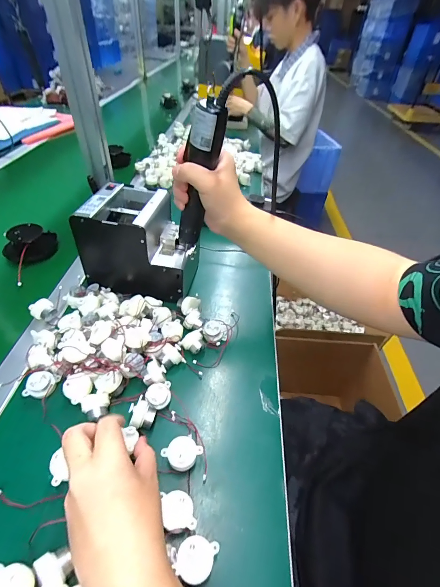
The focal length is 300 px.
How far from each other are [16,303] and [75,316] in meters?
0.557

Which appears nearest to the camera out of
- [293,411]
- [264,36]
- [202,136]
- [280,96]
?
[202,136]

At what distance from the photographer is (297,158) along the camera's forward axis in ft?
4.213

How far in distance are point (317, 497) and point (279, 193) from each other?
1.201m

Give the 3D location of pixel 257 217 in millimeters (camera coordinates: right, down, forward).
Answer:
(52, -105, 417)

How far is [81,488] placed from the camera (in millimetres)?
242

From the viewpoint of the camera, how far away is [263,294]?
21.77 inches

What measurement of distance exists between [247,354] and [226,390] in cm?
7.1

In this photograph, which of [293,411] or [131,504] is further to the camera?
[293,411]

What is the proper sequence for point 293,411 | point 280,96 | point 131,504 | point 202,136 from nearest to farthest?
point 131,504 → point 202,136 → point 293,411 → point 280,96

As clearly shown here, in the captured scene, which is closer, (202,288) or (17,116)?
(202,288)

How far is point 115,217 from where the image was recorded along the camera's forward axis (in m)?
0.507

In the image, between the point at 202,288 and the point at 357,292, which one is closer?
the point at 357,292

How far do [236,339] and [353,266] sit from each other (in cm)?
20.3

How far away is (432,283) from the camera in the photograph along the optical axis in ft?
1.084

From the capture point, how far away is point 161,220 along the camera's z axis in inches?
21.67

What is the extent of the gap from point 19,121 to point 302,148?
3.610 ft

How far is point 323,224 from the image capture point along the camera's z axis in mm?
2017

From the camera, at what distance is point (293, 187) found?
54.83 inches

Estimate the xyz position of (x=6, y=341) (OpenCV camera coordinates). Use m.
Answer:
(-0.607, 0.138, 0.863)

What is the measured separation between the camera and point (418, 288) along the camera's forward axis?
346 millimetres

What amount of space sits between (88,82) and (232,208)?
37.7 centimetres

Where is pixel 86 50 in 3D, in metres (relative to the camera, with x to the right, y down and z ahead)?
(-0.221, -0.402, 0.504)
